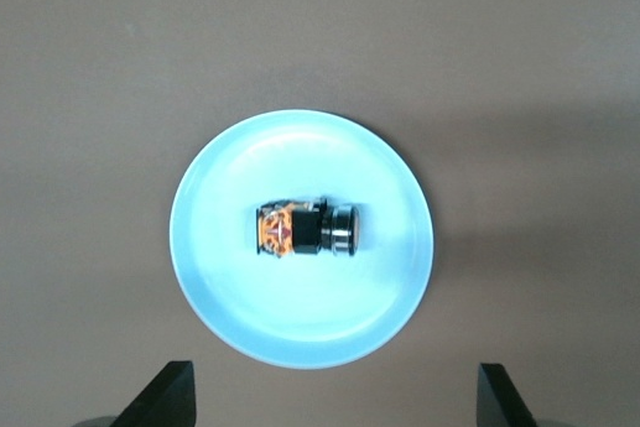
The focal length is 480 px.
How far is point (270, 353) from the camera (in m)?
0.356
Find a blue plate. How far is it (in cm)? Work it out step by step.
Location: (295, 311)
Edge pixels: (170, 239), (432, 239)
Span in pixels = 432 − 170 = 262 px
Real span ≈ 18.4 cm
Depth = focal length × real span ÷ span in pixels = 480 × 18.4 ÷ 262 = 33.7 cm
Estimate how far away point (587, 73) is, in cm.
31.8
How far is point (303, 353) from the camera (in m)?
0.357
